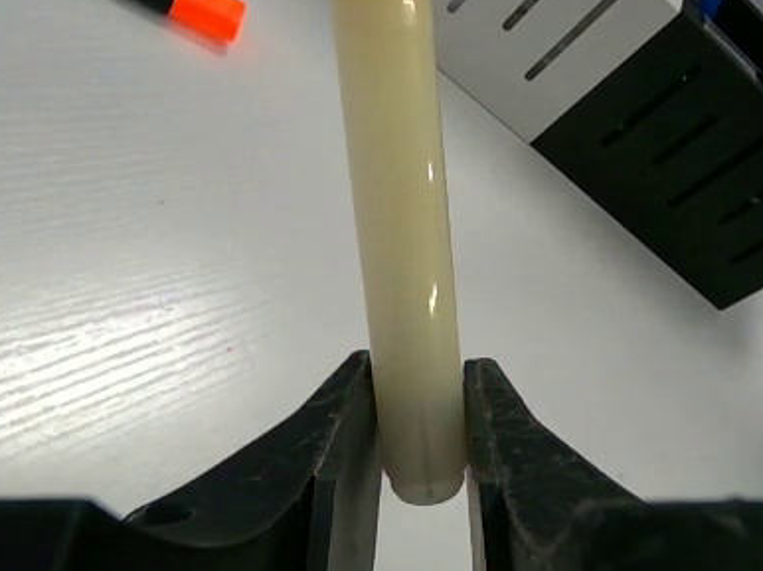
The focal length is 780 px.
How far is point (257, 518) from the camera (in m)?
0.072
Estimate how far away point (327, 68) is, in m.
0.417
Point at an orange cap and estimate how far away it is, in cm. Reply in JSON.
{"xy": [204, 6], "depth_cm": 36.1}
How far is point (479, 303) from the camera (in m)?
0.403
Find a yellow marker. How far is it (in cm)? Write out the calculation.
Location: (384, 38)
Edges: (349, 156), (442, 148)
Apparent size = √((442 − 349)² + (156 − 148)²) = 93 px
Actual size ≈ 1.4 cm
Depth = focal length × actual size ÷ apparent size = 780 × 1.4 ÷ 93 = 11.7 cm
